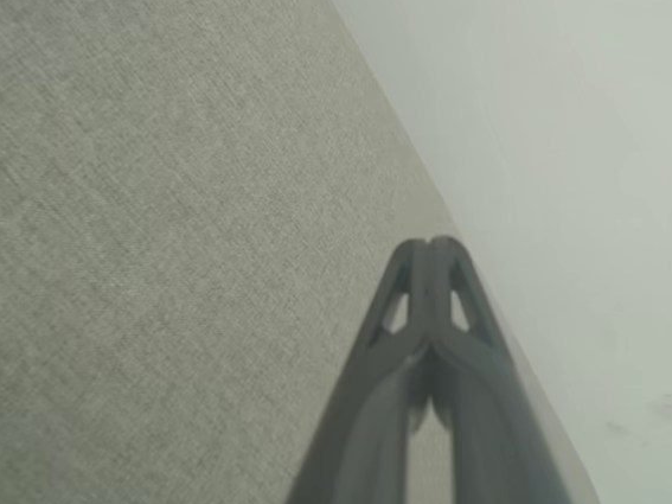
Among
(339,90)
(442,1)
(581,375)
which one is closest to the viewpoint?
(339,90)

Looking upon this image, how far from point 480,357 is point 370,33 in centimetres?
57.8

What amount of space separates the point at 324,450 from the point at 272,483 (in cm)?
17.2

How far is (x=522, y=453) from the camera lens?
65 millimetres

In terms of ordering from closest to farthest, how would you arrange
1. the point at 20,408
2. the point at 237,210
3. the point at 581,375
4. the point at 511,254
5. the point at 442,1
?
the point at 20,408 < the point at 237,210 < the point at 442,1 < the point at 511,254 < the point at 581,375

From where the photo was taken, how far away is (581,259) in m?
0.700

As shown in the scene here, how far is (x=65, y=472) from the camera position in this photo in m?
0.173

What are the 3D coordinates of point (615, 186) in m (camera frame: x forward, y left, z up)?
(0.629, -0.324, 0.075)

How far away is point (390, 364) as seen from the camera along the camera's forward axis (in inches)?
3.12

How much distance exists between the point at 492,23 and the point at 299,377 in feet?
1.486

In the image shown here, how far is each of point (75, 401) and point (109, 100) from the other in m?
0.099

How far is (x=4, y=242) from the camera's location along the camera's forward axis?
6.77 inches

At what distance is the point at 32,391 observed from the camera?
0.170 m

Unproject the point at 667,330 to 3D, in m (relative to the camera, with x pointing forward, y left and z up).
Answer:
(0.731, -0.450, -0.110)

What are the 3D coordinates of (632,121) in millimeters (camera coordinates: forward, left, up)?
(577, -319, 142)

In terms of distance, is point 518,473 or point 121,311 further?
point 121,311

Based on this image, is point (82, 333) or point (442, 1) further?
point (442, 1)

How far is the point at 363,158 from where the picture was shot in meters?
0.353

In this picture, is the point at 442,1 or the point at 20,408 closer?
the point at 20,408

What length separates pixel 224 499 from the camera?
210 mm

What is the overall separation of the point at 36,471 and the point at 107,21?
0.147m

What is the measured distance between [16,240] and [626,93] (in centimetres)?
57.4

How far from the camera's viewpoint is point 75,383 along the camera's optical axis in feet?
0.588
